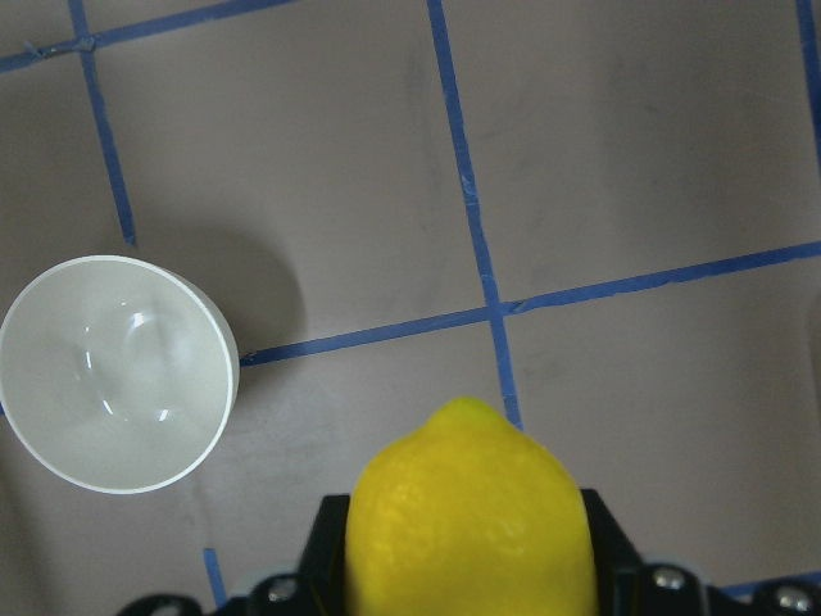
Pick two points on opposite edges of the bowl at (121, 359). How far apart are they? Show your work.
Real span ≈ 14.9 cm
Edge pixels: (119, 257), (119, 493)
Span in the image = 493 − 257 = 236 px
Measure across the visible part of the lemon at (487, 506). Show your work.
Real span ≈ 5.6 cm
Edge pixels: (350, 506), (583, 506)
Span in the image = 583 − 350 = 233 px
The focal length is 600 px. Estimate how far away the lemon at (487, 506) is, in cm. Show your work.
Distance from the camera = focal length × real span ÷ span in the image = 600 × 5.6 ÷ 233 = 14.4 cm
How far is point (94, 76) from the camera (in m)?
0.415
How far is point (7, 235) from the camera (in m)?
0.432
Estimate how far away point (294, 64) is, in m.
0.408
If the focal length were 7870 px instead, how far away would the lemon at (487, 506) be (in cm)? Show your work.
Distance from the camera = focal length × real span ÷ span in the image = 7870 × 5.6 ÷ 233 = 189.2 cm
